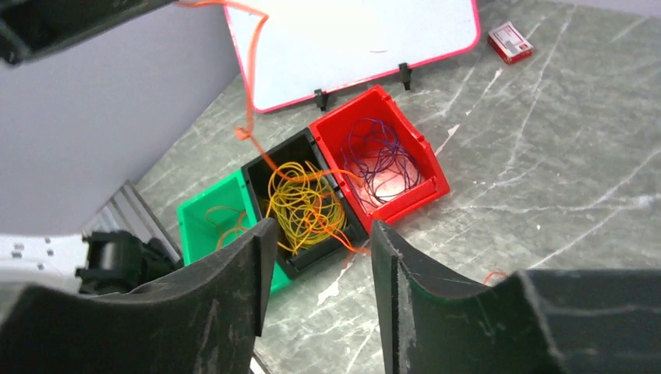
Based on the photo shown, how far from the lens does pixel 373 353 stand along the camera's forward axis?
15.84 inches

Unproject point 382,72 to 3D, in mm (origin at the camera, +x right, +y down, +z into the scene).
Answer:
(75, -186, 557)

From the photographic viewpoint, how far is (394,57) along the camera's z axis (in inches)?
21.42

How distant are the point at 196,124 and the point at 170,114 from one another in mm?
55

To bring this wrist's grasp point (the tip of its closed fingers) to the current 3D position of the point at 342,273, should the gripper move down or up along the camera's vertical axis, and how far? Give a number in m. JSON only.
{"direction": "down", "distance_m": 0.102}

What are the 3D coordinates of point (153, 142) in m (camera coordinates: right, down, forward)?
(-0.396, -0.092, 0.730)

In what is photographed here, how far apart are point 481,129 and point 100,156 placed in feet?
2.31

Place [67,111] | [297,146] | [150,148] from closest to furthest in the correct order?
[297,146]
[67,111]
[150,148]

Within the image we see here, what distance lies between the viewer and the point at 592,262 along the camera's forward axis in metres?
0.36

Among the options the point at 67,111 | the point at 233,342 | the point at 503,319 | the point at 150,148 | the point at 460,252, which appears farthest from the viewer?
the point at 150,148

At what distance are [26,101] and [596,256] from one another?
0.85 metres

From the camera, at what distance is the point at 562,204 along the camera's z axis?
402 mm

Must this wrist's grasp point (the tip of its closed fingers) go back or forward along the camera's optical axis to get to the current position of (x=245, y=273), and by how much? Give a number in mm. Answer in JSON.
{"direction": "back", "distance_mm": 41}

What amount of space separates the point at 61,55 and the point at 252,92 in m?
0.32

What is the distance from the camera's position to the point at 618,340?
3.0cm

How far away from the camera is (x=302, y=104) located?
25.43 inches

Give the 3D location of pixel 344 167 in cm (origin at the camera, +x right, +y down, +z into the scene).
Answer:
(1.2, -2.9, 53.6)

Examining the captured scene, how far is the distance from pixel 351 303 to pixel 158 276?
1.003 ft

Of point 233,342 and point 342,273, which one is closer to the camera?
point 233,342

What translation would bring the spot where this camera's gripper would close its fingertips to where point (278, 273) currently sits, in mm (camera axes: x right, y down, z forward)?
(-71, 98, 299)

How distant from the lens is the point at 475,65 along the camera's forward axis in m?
0.54

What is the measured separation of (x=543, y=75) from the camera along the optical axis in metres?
0.49

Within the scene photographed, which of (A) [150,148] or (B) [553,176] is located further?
(A) [150,148]

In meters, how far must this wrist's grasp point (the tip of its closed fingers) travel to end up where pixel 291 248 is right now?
0.35

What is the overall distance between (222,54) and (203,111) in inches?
5.22

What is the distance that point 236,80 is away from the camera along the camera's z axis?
76.0cm

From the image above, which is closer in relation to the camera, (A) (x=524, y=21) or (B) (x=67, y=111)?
(A) (x=524, y=21)
